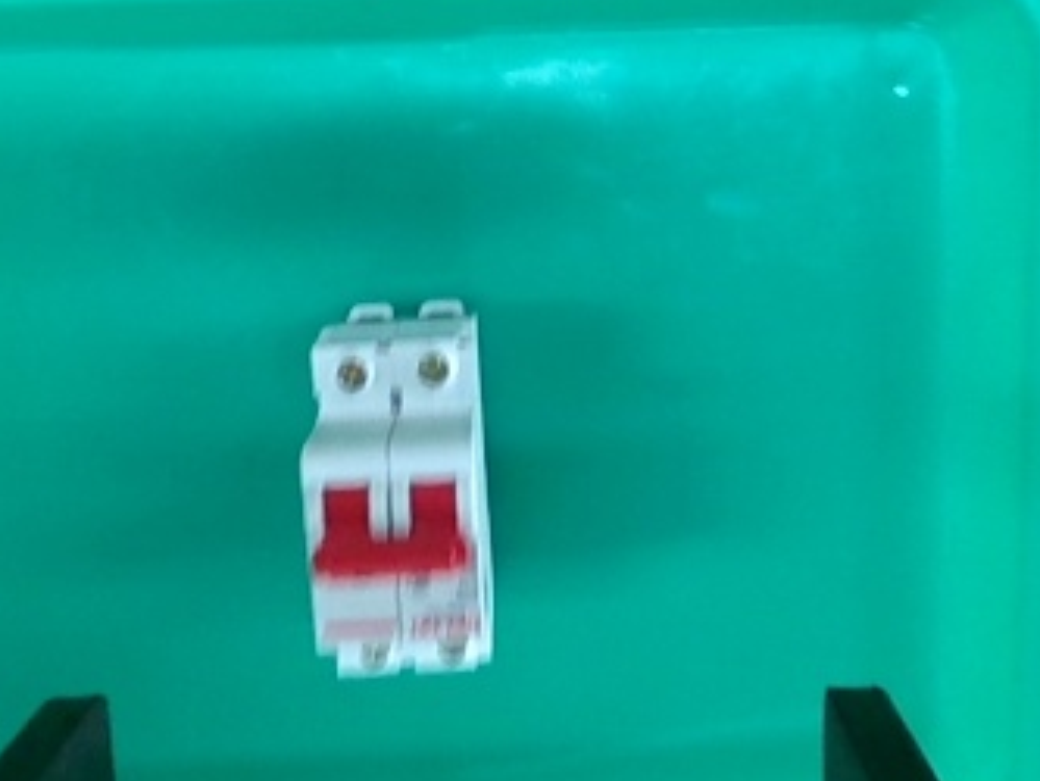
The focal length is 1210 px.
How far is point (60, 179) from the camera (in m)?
0.298
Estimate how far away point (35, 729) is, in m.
0.138
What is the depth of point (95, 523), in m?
0.313
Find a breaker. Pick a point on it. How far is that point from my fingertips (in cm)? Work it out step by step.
Where the fingertips would meet: at (467, 713), depth ~ 16.4 cm
Breaker: at (398, 526), depth ~ 24.7 cm
Ahead = object depth - fingertip depth = 24.7 - 16.4 = 8.3 cm
Right of the fingertips ~ -2.0 cm
Down from the fingertips ~ -0.8 cm
Distance = sqrt(ahead**2 + right**2 + down**2) = sqrt(8.3**2 + (-2.0)**2 + (-0.8)**2) = 8.6 cm
